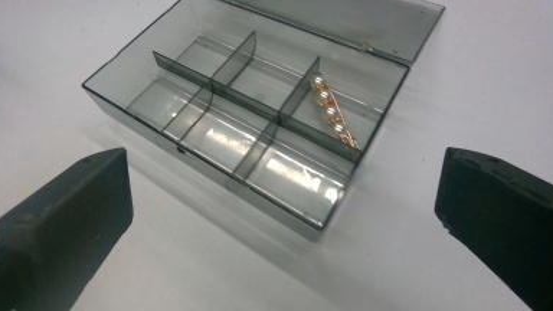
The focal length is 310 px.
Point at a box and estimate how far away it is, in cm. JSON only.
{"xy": [285, 26], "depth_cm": 23.1}
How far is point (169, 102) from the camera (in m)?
0.25
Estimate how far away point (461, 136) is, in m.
0.22
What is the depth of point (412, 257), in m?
0.18
